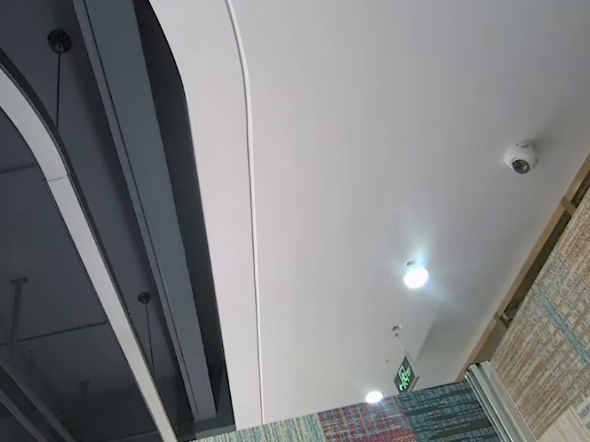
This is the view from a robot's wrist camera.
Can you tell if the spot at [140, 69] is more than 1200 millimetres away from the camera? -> yes
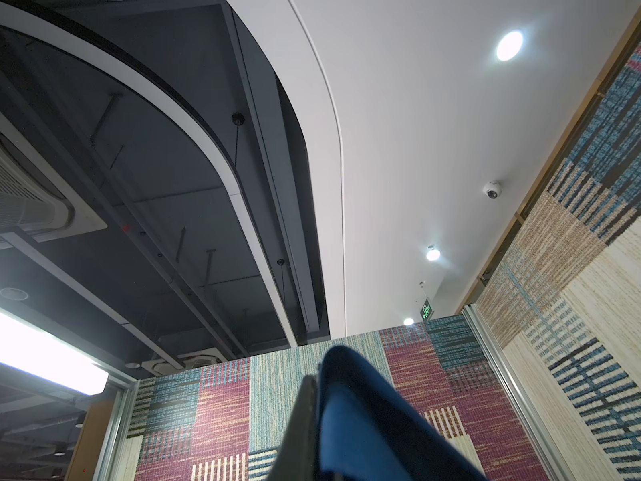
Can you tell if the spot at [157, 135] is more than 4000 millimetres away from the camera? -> no
